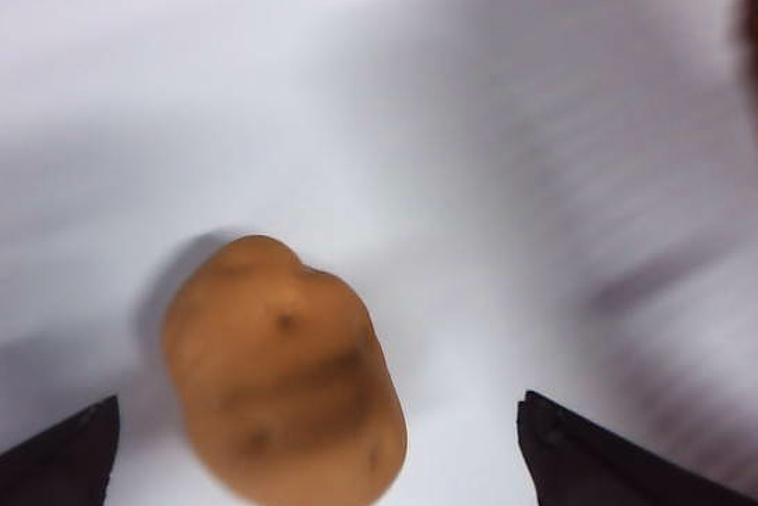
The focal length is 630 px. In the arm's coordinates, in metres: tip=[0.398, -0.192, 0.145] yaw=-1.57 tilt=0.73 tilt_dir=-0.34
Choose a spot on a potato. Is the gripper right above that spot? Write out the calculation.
Potato: at (285, 378)
Spot straight below the gripper: (266, 440)
Error right in the picture ≈ 0.006 m
Error up in the picture ≈ 0.018 m
Picture right, in the arm's axes = (cos(yaw), sin(yaw)) = (cos(-1.57), sin(-1.57)) = (0.001, -1.000)
Picture up, in the arm's axes = (-sin(yaw), cos(yaw)) = (1.000, 0.001)
Move = error right × picture right + error up × picture up = 0.006 × (0.001, -1.000) + 0.018 × (1.000, 0.001) = (0.018, -0.006) m
Target = tip + move = (0.398, -0.192) + (0.018, -0.006) = (0.416, -0.198) m
Length of the move = √(0.018² + (-0.006)²) = 0.019 m
Lined up (within 0.02 m)? 0.019 < 0.02, so yes
